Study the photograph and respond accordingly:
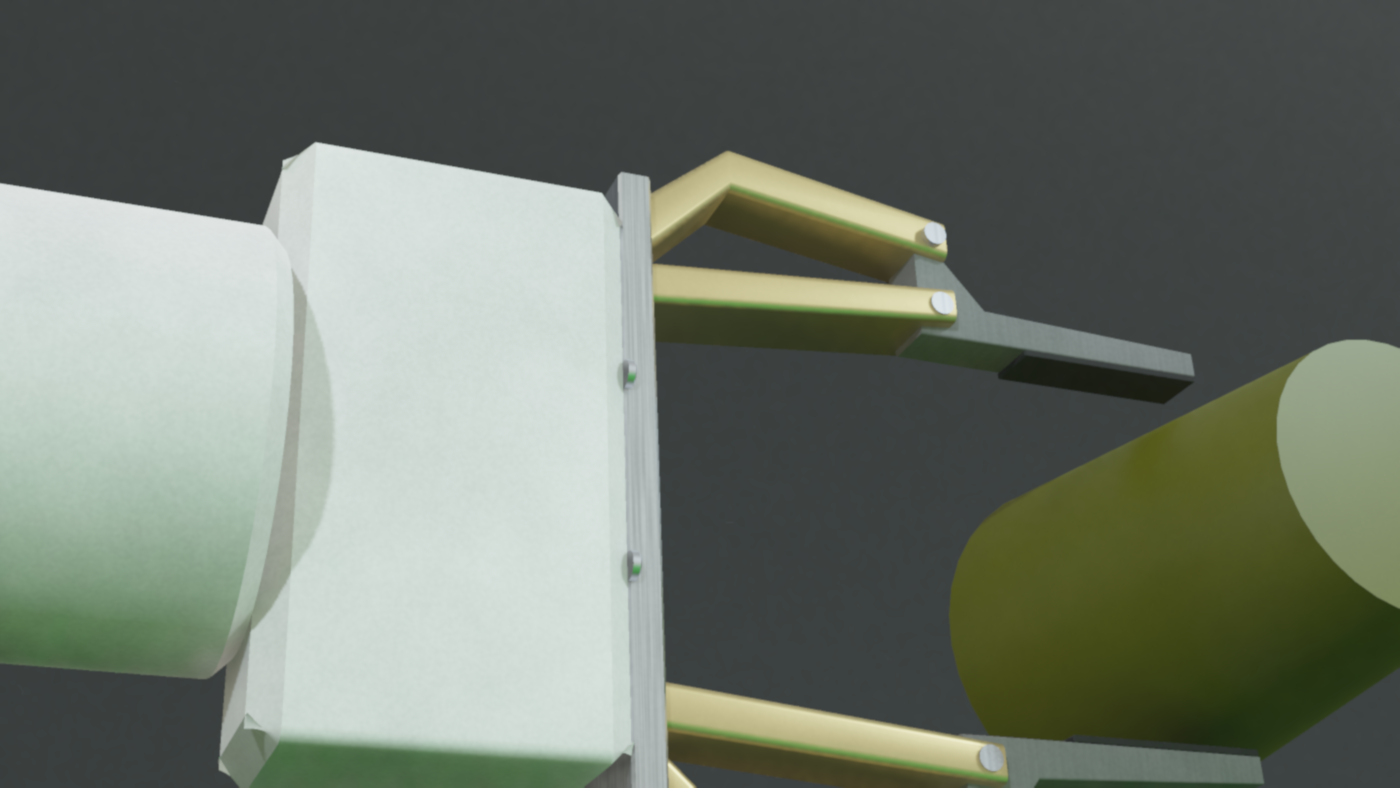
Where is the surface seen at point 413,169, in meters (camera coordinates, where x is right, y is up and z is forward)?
(-0.047, 0.037, 0.315)

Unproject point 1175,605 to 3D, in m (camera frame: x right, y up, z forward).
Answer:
(0.084, -0.037, 0.338)

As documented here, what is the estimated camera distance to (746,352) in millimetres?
1092

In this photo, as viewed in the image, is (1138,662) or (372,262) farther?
(1138,662)

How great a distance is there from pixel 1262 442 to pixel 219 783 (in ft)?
1.582

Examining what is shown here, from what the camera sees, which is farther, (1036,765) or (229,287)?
(1036,765)

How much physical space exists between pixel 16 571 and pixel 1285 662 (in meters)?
0.207

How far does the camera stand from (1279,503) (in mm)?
316

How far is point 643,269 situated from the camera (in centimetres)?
32.9

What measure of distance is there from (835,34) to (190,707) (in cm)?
99.4

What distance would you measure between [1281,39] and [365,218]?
1.894 meters

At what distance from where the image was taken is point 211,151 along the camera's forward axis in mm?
1067

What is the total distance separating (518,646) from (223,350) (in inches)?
2.43

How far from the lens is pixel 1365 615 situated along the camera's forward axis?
316 mm

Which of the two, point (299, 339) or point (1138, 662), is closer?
point (299, 339)

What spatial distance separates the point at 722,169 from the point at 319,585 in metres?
0.116

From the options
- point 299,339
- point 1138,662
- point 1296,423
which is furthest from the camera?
point 1138,662

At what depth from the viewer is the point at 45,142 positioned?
1015 millimetres

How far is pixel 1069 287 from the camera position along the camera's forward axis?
4.340 ft

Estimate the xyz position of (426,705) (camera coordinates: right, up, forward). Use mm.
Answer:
(-39, -45, 277)

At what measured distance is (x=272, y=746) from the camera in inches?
10.65

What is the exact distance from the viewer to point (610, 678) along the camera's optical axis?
289 millimetres

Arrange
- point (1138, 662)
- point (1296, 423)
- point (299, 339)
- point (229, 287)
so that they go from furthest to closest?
point (1138, 662) > point (1296, 423) > point (299, 339) > point (229, 287)
